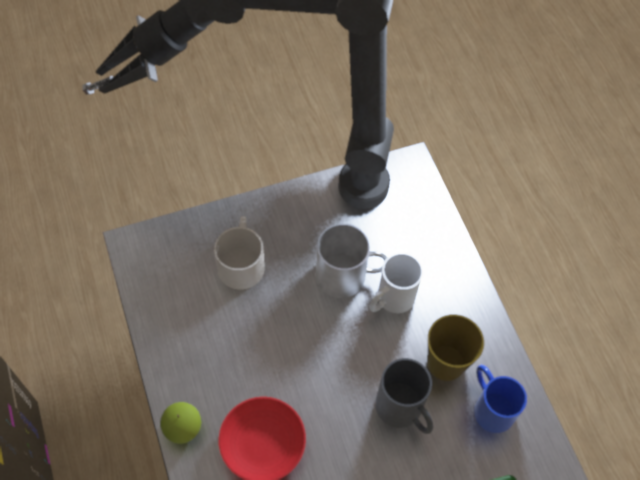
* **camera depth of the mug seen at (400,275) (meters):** 1.6
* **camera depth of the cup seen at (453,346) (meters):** 1.5
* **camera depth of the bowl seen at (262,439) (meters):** 1.4
